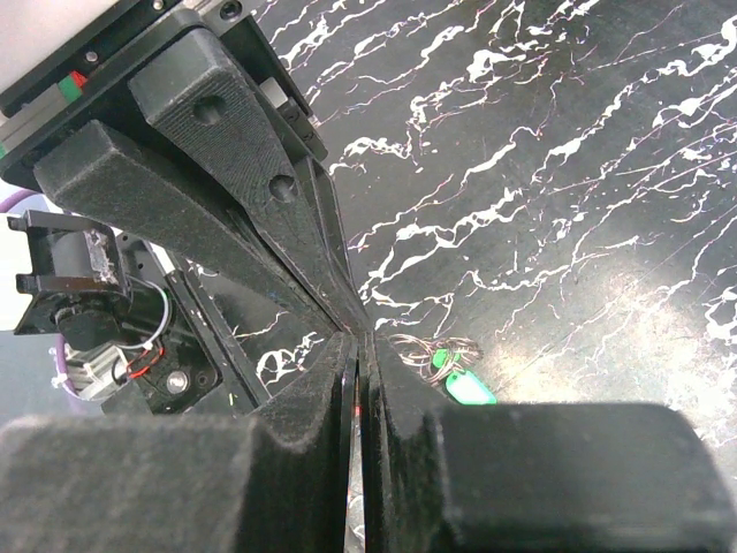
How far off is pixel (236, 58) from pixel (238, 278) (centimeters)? About 6.9 cm.
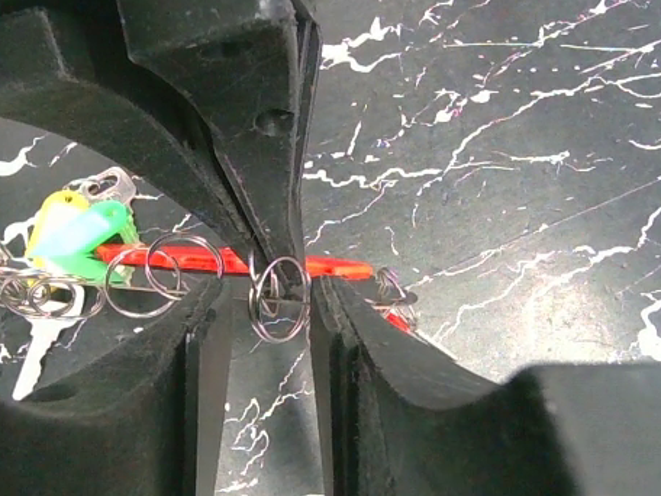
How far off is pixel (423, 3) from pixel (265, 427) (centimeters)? About 22.0 cm.
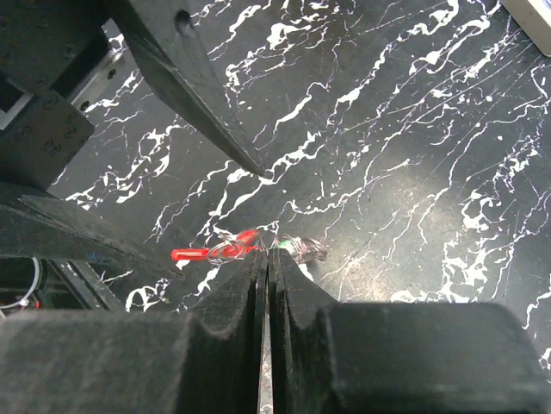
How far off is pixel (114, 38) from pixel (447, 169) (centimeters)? About 44.5 cm.
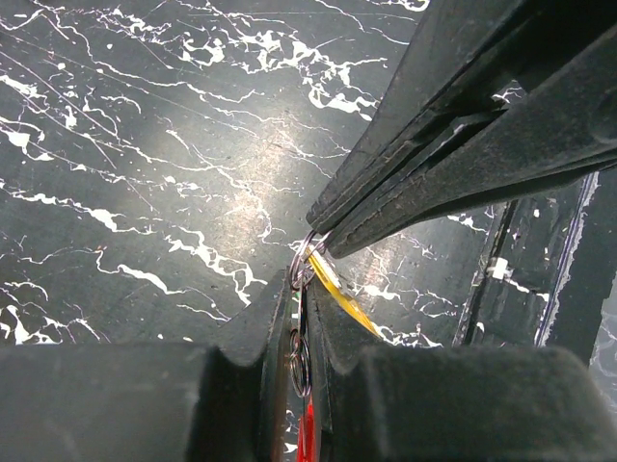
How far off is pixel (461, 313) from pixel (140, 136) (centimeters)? About 34.8 cm.
